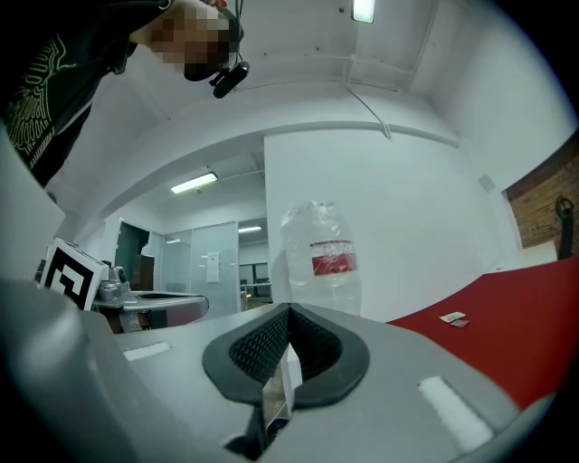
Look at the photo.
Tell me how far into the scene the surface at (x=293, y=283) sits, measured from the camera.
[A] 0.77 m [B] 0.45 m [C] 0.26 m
B
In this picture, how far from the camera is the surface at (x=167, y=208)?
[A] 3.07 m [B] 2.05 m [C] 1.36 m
A
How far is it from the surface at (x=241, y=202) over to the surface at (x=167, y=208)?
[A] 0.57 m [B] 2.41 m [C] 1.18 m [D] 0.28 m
B
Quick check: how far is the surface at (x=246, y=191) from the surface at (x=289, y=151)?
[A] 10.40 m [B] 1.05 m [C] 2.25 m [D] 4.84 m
C
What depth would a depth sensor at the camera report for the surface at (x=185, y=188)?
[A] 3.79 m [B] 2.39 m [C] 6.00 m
B
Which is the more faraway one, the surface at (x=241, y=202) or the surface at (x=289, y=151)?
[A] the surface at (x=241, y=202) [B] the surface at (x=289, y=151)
A
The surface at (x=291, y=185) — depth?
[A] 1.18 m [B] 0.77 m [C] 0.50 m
B
